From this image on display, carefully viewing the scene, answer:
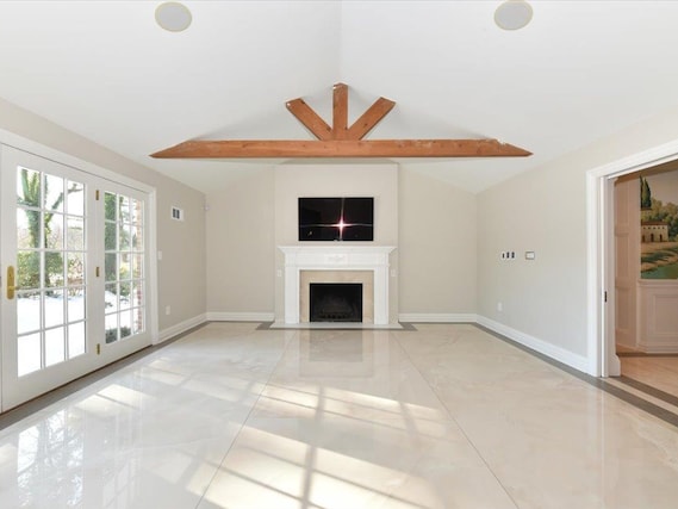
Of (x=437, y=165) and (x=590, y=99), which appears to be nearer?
(x=590, y=99)

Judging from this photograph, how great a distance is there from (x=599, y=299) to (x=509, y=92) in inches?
88.2

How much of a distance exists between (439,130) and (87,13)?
3.76 m

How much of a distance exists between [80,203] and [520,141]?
4.84m

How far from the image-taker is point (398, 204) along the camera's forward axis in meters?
6.79

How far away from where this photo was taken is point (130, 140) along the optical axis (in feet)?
13.3

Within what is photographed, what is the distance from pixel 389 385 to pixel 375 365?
0.66 m

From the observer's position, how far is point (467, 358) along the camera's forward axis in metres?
4.44

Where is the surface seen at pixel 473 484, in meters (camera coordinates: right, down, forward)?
(0.70, 1.20, 1.96)

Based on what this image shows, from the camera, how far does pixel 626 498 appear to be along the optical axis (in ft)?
6.08

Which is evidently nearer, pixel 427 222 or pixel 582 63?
pixel 582 63

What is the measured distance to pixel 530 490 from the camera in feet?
6.27

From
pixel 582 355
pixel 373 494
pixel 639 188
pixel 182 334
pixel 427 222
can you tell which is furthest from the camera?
pixel 427 222

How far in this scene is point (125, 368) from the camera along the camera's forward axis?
3.93 m

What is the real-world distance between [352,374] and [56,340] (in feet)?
9.08

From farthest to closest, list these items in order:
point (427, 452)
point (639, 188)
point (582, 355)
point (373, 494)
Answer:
point (639, 188), point (582, 355), point (427, 452), point (373, 494)

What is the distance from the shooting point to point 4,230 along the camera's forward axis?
110 inches

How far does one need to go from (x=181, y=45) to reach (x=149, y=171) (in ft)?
7.72

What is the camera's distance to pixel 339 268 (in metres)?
6.52

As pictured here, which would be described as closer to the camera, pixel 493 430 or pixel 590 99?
pixel 493 430

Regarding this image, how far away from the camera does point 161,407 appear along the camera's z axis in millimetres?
2929

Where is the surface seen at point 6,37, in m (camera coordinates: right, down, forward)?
(-2.17, -1.42, 2.40)

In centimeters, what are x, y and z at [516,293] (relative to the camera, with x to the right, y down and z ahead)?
(257, 57, 542)
